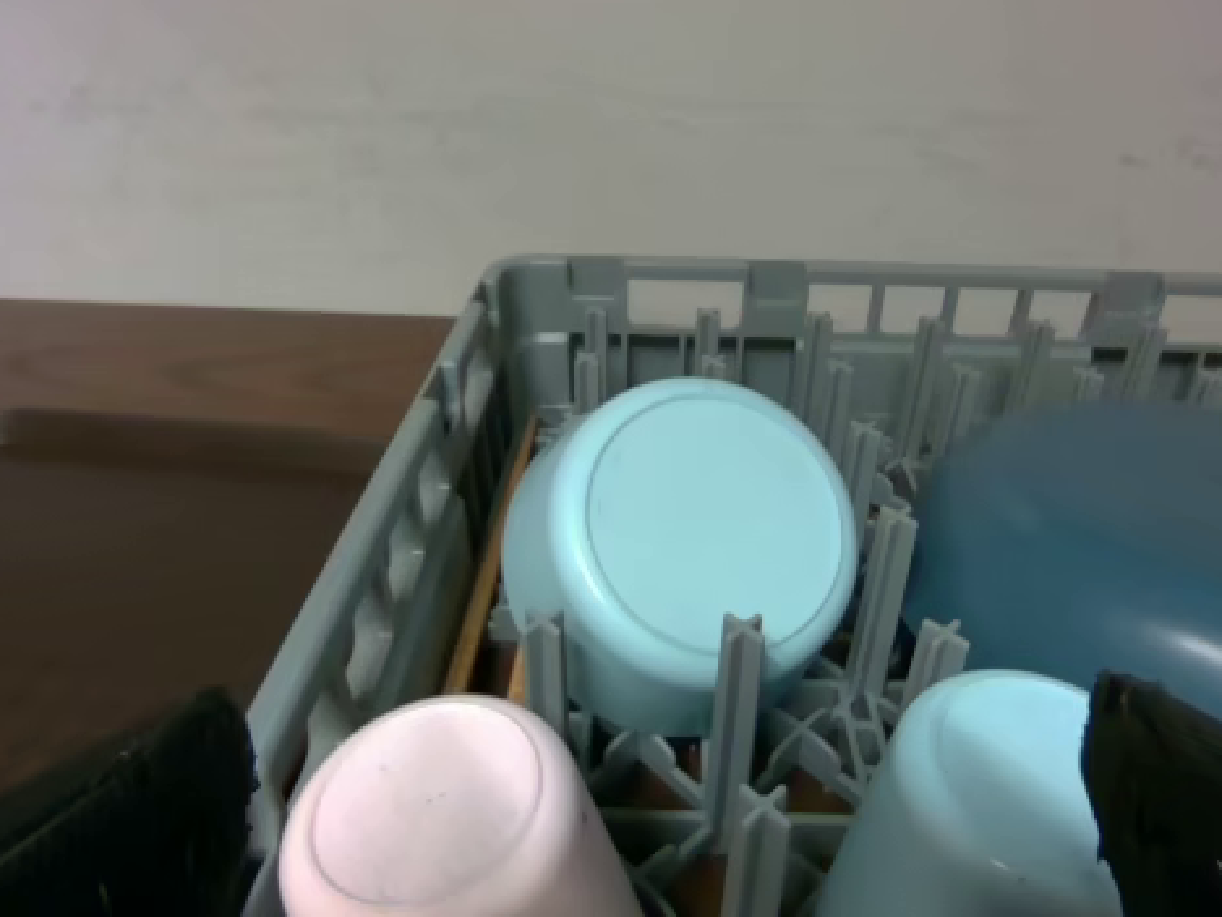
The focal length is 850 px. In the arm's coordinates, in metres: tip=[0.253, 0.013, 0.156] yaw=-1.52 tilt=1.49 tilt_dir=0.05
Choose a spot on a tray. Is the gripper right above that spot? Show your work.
Tray: pixel (71, 555)
Going straight down, the gripper lands: below the picture
Error right in the picture ≈ -0.259 m
Error up in the picture ≈ 0.237 m
Picture right, in the arm's axes = (cos(yaw), sin(yaw)) = (cos(-1.52), sin(-1.52)) = (0.051, -0.999)
Picture up, in the arm's axes = (-sin(yaw), cos(yaw)) = (0.999, 0.051)
Move = error right × picture right + error up × picture up = -0.259 × (0.051, -0.999) + 0.237 × (0.999, 0.051) = (0.224, 0.271) m
New position = tip + move = (0.253, 0.013) + (0.224, 0.271) = (0.477, 0.284) m
Distance to move = √(0.224² + 0.271²) = 0.352 m
Lined up (within 0.02 m)? 0.352 ≥ 0.02, so no
